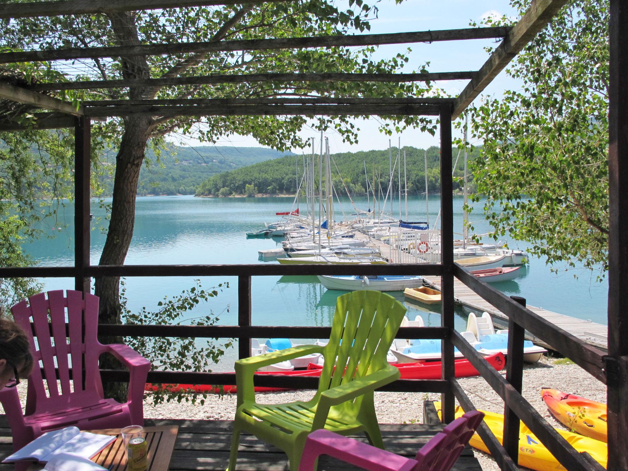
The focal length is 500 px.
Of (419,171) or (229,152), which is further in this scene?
(419,171)

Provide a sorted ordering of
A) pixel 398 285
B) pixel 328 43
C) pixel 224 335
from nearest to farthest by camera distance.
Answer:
pixel 328 43, pixel 224 335, pixel 398 285

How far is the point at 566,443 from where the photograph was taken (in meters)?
1.37

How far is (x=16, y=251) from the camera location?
246 inches

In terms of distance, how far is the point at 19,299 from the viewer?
6.16 metres

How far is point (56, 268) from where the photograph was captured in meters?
2.92

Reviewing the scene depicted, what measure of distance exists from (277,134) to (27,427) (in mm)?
3439

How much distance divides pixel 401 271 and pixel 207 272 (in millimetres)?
1071

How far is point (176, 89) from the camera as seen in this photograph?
446 centimetres

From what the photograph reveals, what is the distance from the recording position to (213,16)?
3.88m

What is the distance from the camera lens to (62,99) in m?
2.69

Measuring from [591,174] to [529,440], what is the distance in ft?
9.37

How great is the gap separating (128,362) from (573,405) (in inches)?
183

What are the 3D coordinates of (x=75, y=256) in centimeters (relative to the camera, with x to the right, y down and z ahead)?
(-144, 13, 303)

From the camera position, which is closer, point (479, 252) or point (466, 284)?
point (466, 284)

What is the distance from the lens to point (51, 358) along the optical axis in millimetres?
2514

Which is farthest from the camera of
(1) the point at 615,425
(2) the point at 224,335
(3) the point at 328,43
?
(2) the point at 224,335

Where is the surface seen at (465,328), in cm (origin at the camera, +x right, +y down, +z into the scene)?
(385, 236, 1280)

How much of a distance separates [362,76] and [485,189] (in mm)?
3960

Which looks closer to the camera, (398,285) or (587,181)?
(587,181)

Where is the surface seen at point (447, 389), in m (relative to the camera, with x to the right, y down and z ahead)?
(0.71, 0.82, 2.69)

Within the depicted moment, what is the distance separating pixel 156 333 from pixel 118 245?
1331 mm

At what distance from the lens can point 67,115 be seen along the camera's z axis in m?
2.93
